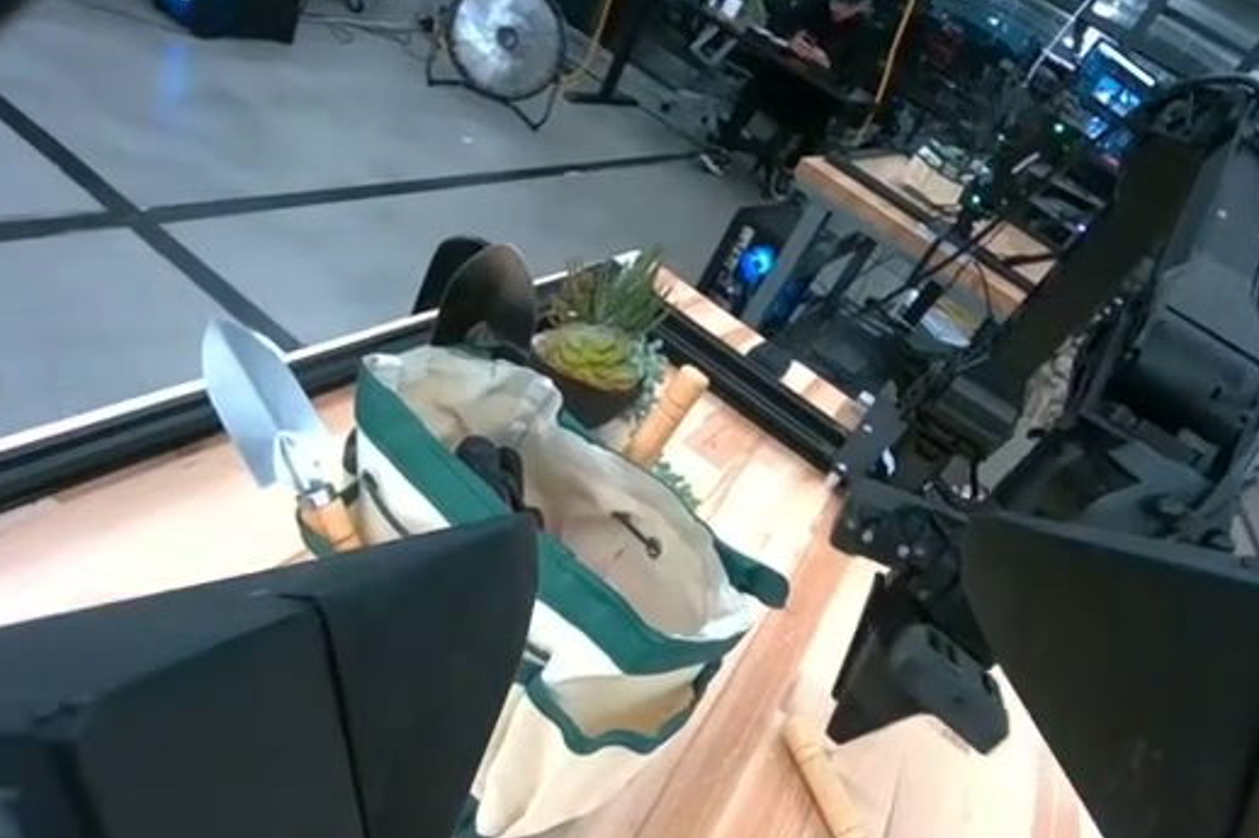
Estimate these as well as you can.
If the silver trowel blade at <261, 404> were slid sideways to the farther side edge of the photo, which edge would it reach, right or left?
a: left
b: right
b
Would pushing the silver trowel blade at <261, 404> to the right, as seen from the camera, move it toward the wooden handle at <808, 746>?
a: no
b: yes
b
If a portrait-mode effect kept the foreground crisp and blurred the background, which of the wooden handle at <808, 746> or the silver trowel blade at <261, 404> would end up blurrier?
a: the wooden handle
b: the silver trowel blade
a
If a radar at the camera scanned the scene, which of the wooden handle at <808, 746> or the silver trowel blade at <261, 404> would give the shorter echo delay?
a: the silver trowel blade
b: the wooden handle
a
